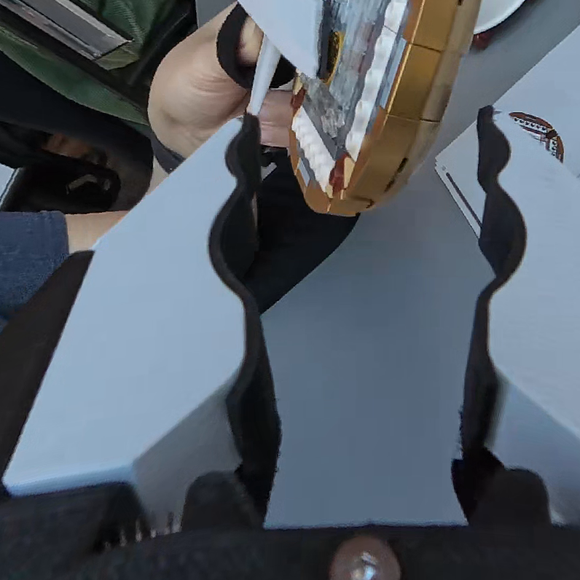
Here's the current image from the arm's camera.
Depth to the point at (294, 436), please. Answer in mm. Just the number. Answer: 442
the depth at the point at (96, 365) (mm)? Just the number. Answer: 81
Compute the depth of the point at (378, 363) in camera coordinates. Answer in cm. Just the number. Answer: 40.2
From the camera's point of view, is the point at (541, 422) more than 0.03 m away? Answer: yep
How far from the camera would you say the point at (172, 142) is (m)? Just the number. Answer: 0.329
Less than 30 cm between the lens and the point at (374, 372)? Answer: nope
